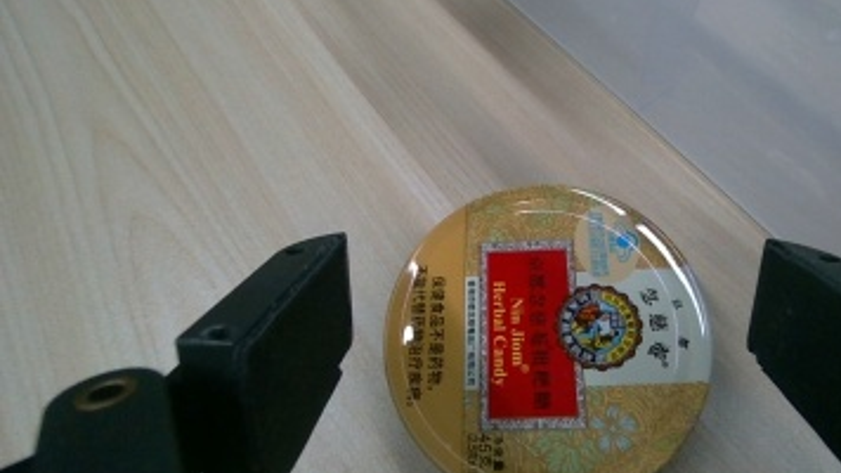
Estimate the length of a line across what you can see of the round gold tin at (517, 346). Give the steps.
Physical span ≈ 6.8 cm
Endpoints: (386, 346), (707, 346)
Span in the image = 707 - 386 = 321 px
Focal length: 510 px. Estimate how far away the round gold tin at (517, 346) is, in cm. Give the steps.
Depth = focal length × physical span / span in the image = 510 × 6.8 / 321 = 10.8 cm
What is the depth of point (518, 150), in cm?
15.7
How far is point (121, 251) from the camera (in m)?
0.15
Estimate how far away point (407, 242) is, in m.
0.15
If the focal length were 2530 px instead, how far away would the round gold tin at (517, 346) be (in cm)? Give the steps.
Depth = focal length × physical span / span in the image = 2530 × 6.8 / 321 = 53.6 cm
